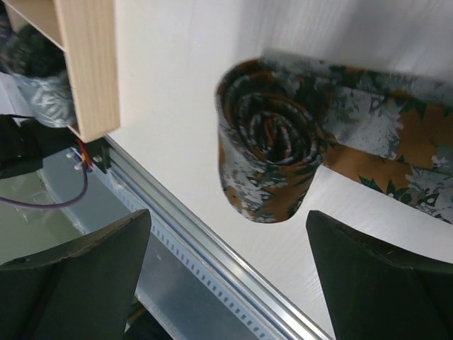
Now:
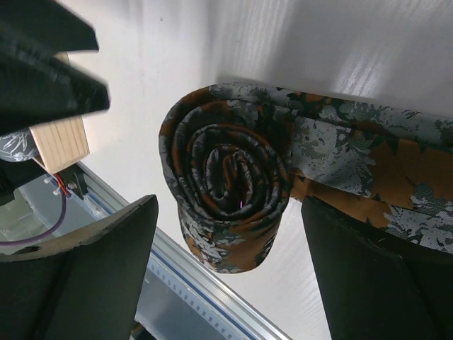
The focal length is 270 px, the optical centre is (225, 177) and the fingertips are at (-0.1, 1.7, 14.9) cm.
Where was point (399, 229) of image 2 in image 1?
[418, 189]
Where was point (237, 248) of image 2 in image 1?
[279, 192]
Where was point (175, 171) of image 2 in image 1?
[229, 124]
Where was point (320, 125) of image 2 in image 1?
[356, 94]
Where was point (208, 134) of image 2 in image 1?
[253, 101]
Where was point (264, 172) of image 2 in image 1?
[301, 135]
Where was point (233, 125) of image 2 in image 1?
[274, 94]
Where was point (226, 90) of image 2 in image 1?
[272, 62]
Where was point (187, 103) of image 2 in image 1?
[238, 71]
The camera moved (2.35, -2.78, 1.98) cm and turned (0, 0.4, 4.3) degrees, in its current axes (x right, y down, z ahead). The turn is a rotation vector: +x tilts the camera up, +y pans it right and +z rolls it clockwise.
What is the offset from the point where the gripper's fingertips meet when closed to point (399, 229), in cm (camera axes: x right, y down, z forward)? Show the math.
In image 1: (418, 189)
Lens distortion: small
Without the rotation = (418, 189) rotated by (0, -0.4, -4.3) degrees = (416, 175)
Disparity in y = 175 - 229 = -54 px
Pixels from centre = 175 - 177 = -2 px
Depth = (focal length * move down - pixels from centre * move ahead) / disparity = (270 * (-2.78) - (-2) * 1.98) / (-54) = (-750.6 - (-3.96)) / (-54) = -746.64 / (-54) = 13.8 cm
Right of the camera: about 9.1 cm
Down from the camera: about 2.7 cm
From the fingertips = (right, down, depth) - fingertips = (9.1, 2.7, 13.8) - (-0.1, 1.7, 14.9) = (9.2, 1.0, -1.1) cm
Between the fingers? no
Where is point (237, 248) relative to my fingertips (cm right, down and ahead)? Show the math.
In image 1: (279, 192)
Lens distortion: small
Without the rotation = (279, 192) rotated by (0, -0.4, -4.3) degrees = (278, 188)
Disparity in y = 188 - 248 = -60 px
Pixels from centre = 188 - 177 = 11 px
Depth = (focal length * move down - pixels from centre * move ahead) / disparity = (270 * (-2.78) - 11 * 1.98) / (-60) = (-750.6 - 21.78) / (-60) = -772.38 / (-60) = 12.9 cm
Right of the camera = (x - centre x) * depth / focal length = (237 - 225) * 12.9 / 270 = 0.6 cm
Down from the camera = (y - centre y) * depth / focal length = (248 - 177) * 12.9 / 270 = 3.4 cm
From the fingertips = (right, down, depth) - fingertips = (0.6, 3.4, 12.9) - (-0.1, 1.7, 14.9) = (0.7, 1.7, -2.0) cm
Between the fingers? maybe
